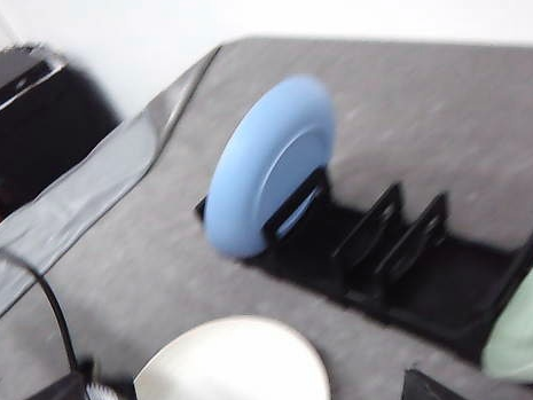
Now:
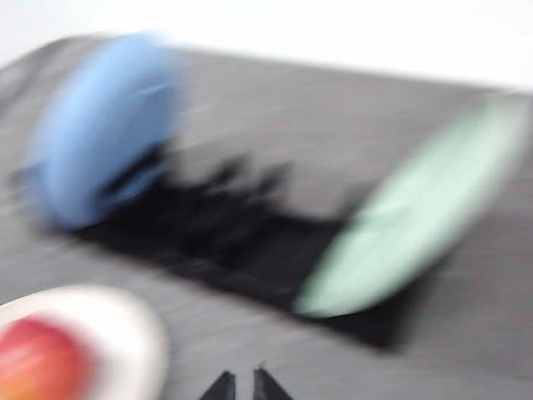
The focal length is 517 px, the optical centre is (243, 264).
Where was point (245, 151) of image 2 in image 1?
[407, 160]
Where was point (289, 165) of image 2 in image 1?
[456, 175]
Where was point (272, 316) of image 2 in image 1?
[441, 357]
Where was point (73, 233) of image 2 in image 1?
[244, 260]
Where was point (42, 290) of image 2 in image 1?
[219, 317]
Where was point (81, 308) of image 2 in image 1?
[254, 337]
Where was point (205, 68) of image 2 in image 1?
[361, 62]
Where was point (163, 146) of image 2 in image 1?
[321, 171]
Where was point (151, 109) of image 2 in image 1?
[310, 147]
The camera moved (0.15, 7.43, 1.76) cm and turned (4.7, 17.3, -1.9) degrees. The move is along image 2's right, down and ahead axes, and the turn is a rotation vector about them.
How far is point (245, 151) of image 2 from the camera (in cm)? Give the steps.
Match in image 1: (407, 160)
Lens distortion: small
Corrected for the turn = (407, 160) rotated by (-4.7, -17.3, 1.9) degrees = (247, 210)
Disparity in y = 210 − 151 = 59 px
Pixels from centre = 210 − 264 = -54 px
Depth = (focal length × move down − pixels from centre × move ahead) / disparity = (517 × 7.43 − (-54) × 1.76) / 59 = (3841.31 − (-95.04)) / 59 = 3936.35 / 59 = 66.7 cm
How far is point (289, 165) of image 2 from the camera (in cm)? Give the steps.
Match in image 1: (456, 175)
Lens distortion: small
Corrected for the turn = (456, 175) rotated by (-4.7, -17.3, 1.9) degrees = (290, 227)
Disparity in y = 227 − 165 = 62 px
Pixels from centre = 227 − 264 = -37 px
Depth = (focal length × move down − pixels from centre × move ahead) / disparity = (517 × 7.43 − (-37) × 1.76) / 62 = (3841.31 − (-65.12)) / 62 = 3906.43 / 62 = 63.0 cm
